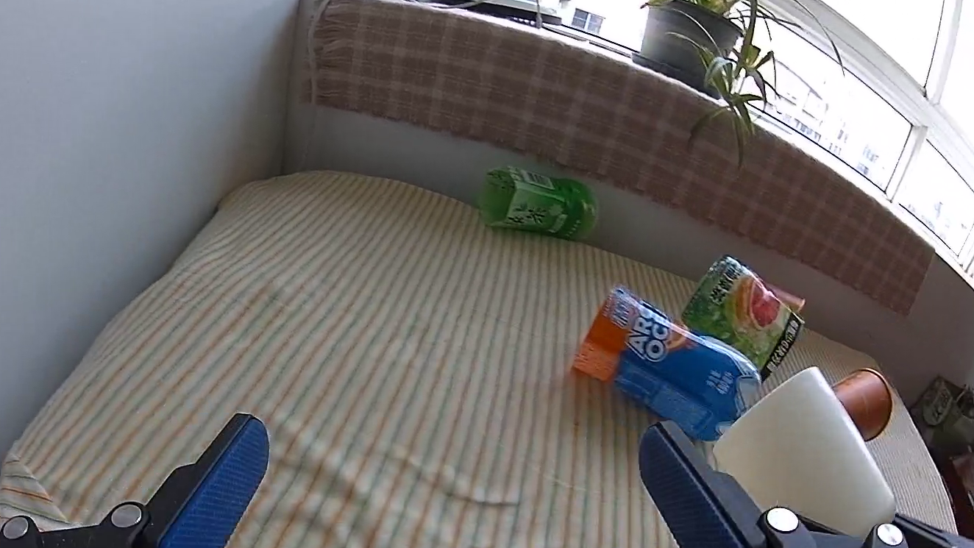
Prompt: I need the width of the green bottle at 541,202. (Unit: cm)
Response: It's about 5.9 cm across.

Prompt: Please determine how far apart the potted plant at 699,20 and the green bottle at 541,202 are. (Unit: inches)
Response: Close to 13.8 in.

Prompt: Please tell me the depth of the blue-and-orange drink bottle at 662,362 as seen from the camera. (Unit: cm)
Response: Close to 25.3 cm.

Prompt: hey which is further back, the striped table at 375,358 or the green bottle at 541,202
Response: The green bottle is the more distant one.

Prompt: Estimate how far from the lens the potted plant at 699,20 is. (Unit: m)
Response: 0.435 m or so.

